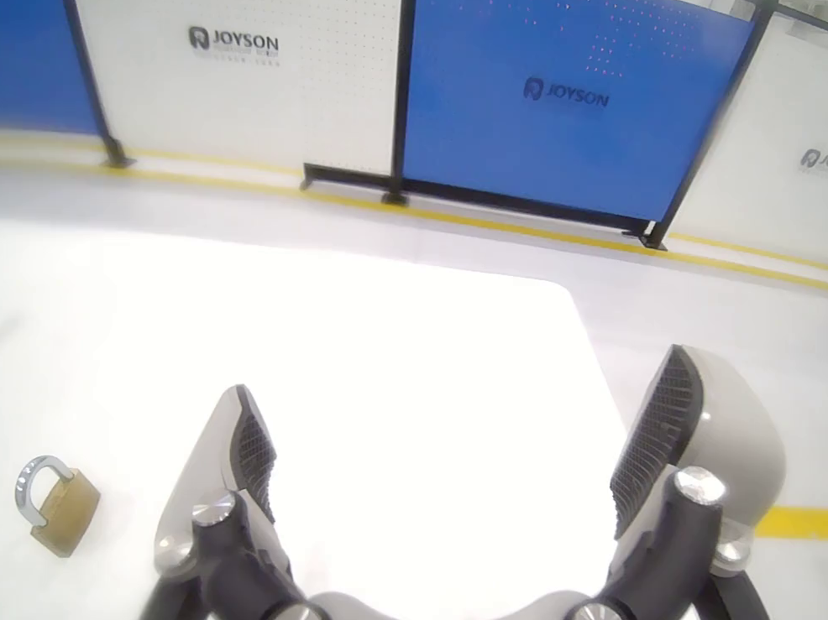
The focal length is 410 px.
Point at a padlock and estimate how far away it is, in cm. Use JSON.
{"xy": [55, 506], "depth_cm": 22.7}
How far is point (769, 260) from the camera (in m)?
2.359
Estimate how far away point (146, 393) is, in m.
0.332
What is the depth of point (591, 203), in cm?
216.1
